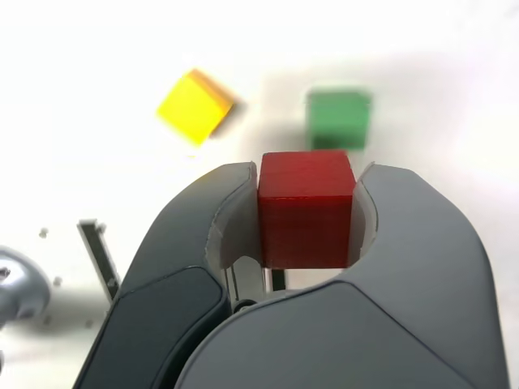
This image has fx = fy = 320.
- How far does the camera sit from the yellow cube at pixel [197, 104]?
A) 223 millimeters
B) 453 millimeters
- A) 223 millimeters
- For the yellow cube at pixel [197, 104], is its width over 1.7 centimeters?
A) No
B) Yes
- B) Yes
